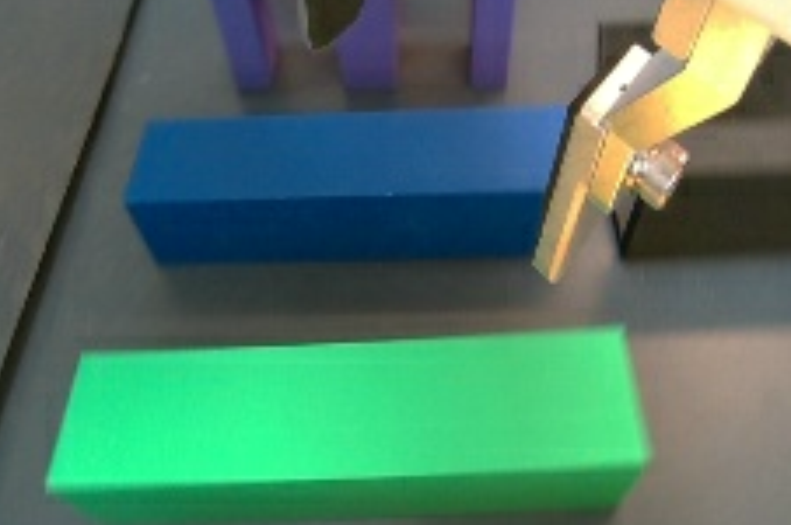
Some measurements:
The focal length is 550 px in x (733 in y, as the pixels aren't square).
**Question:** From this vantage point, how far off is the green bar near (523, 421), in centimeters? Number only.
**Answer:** 18.3

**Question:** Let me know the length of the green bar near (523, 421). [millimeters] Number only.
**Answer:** 196

